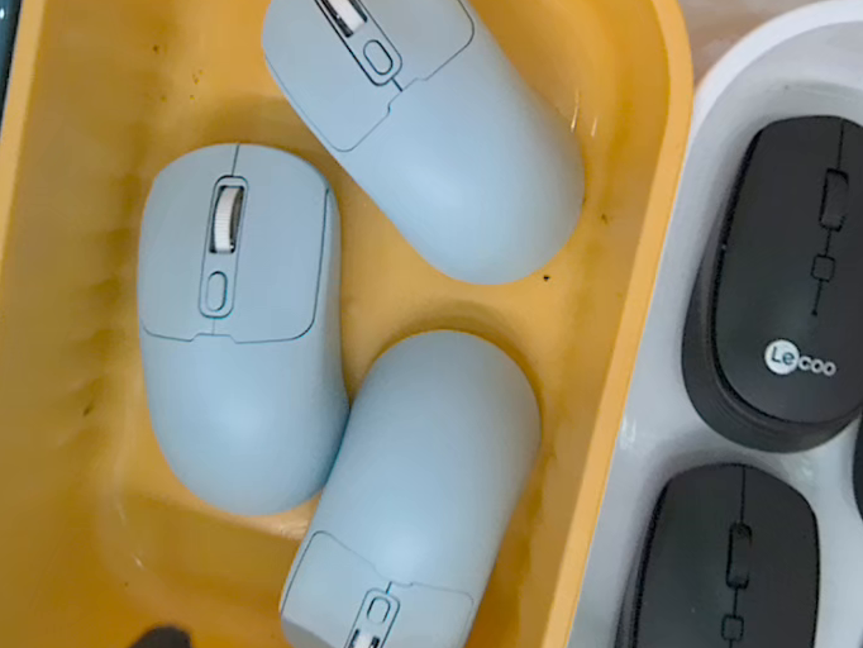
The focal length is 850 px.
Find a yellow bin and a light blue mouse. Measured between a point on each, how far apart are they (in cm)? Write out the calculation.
Yellow bin: at (86, 549), depth ≈ 27.3 cm
Light blue mouse: at (238, 281), depth ≈ 23.9 cm
Difference across the image ≈ 10.3 cm
Depth difference = 27.3 - 23.9 = 3.4 cm
Total distance = √(difference across the image² + depth difference²) = √(10.3² + 3.4²) = 10.8 cm
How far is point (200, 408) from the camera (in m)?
0.239
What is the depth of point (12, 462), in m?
0.232
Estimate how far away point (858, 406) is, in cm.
24.9
